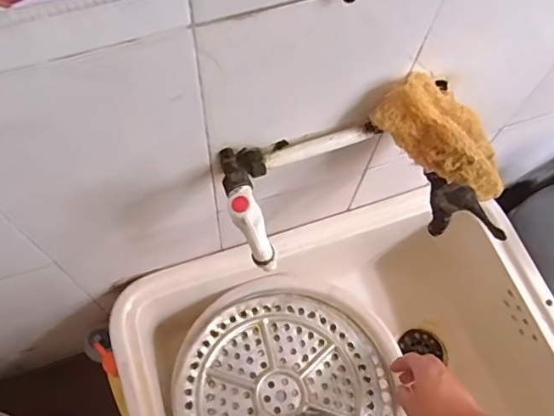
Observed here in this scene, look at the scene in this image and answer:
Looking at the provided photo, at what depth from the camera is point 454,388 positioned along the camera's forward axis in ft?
1.943

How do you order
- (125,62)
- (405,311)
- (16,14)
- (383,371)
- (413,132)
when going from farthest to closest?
(405,311) > (383,371) > (413,132) > (125,62) > (16,14)

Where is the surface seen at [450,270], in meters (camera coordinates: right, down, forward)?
(0.286, 0.104, 0.819)

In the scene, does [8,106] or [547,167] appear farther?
[547,167]

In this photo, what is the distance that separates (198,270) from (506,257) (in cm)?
45.2

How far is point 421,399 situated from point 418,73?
0.369 metres

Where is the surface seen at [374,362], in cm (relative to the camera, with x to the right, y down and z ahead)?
(14.4, 22.9, 72.2)

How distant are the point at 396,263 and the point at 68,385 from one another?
0.651 m

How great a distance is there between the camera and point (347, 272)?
0.902 m

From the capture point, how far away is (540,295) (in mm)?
717

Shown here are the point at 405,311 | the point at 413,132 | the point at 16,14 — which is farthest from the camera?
the point at 405,311

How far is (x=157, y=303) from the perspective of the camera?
685mm

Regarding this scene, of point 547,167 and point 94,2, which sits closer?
point 94,2

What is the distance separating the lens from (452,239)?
31.33 inches

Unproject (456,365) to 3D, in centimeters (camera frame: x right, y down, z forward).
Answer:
(31.0, 27.3, 85.1)

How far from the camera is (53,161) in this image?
41.5 centimetres

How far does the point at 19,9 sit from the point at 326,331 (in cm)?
58.1

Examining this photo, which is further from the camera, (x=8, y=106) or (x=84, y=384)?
(x=84, y=384)

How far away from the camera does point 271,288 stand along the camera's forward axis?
2.439ft

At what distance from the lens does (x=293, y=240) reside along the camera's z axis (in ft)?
2.451

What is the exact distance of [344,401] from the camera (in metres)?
0.686

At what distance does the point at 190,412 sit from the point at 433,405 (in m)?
0.312

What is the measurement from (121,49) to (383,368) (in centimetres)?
58.0
